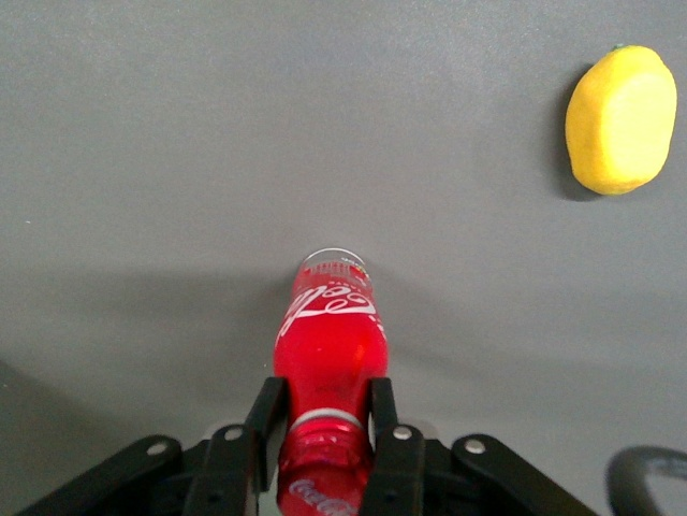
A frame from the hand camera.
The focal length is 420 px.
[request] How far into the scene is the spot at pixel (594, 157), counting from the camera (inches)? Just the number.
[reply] 9.7
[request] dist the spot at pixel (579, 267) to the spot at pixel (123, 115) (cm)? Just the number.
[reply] 32.0
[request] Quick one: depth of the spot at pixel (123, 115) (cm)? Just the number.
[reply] 26.0
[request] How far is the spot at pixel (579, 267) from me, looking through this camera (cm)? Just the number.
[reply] 28.8
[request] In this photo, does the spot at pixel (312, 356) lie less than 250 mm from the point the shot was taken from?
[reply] Yes
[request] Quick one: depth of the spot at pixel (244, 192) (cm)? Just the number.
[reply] 27.2
